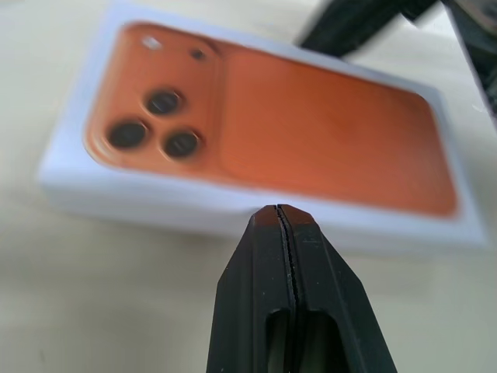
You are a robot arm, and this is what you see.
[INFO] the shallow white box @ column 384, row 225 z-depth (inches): 4.1
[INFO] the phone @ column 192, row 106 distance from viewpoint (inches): 4.4
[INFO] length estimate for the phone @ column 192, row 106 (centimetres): 14.1
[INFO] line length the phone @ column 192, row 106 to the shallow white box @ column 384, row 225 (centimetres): 7.9
